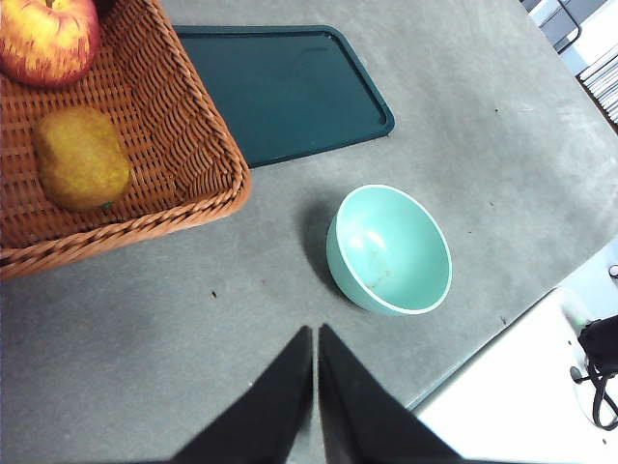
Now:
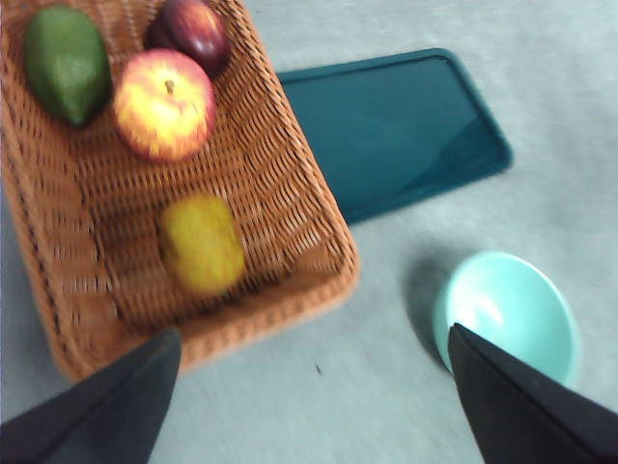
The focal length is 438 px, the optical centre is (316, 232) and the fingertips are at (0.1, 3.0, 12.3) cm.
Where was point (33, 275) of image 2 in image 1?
out of view
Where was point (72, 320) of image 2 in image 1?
out of view
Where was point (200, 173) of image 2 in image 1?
[83, 104]
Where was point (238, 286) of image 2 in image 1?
[126, 210]
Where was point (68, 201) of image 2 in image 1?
out of view
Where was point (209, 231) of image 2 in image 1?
[91, 137]
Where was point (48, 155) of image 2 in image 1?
out of view
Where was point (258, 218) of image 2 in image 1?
[147, 151]
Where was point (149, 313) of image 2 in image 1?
[24, 230]
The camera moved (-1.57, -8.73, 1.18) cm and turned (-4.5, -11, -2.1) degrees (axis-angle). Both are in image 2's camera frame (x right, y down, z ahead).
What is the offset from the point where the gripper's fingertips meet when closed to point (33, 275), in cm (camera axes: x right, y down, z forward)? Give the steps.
Match in image 1: out of view, so can't triangulate
Estimated depth ≈ 24.7 cm
Right of the camera = (x - centre x) · depth / focal length = (33 - 316) · 24.7 / 438 = -16.0 cm
Down from the camera = (y - centre y) · depth / focal length = (275 - 232) · 24.7 / 438 = 2.4 cm
From the fingertips = (right, down, depth) - fingertips = (-16.0, 2.4, 24.7) - (0.1, 3.0, 12.3) = (-16.1, -0.6, 12.4) cm
Between the fingers? no
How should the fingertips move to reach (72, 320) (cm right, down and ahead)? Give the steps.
Match in image 1: out of view, so can't triangulate
Estimated depth ≈ 24.6 cm
Right of the camera = (x - centre x) · depth / focal length = (72 - 316) · 24.6 / 438 = -13.7 cm
Down from the camera = (y - centre y) · depth / focal length = (320 - 232) · 24.6 / 438 = 4.9 cm
From the fingertips = (right, down, depth) - fingertips = (-13.7, 4.9, 24.6) - (0.1, 3.0, 12.3) = (-13.8, 1.9, 12.3) cm
Between the fingers? no
